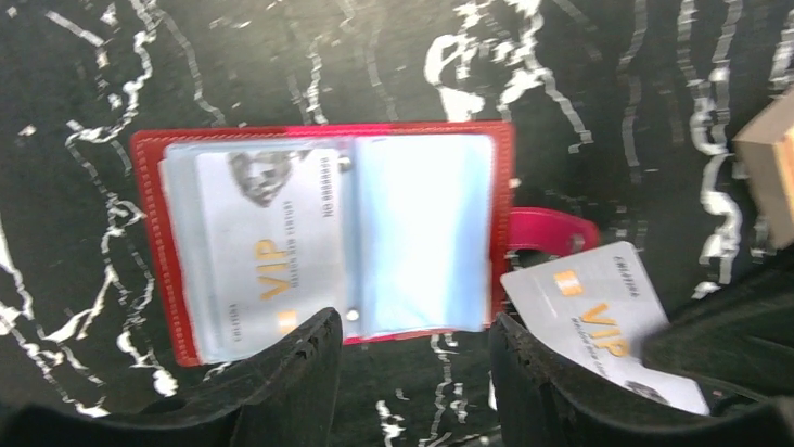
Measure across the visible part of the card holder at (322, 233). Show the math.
Real size ≈ 15.9 cm
Edge pixels: (155, 248), (507, 237)
Size in pixels = √((507 - 155)² + (248 - 237)²) = 352 px
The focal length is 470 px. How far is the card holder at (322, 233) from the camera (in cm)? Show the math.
Depth = focal length × real size / size in pixels = 470 × 15.9 / 352 = 21.2 cm
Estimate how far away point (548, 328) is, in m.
0.19
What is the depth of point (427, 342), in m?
0.25
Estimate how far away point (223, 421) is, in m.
0.07
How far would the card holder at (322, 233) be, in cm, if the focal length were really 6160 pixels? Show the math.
Depth = focal length × real size / size in pixels = 6160 × 15.9 / 352 = 278.2 cm
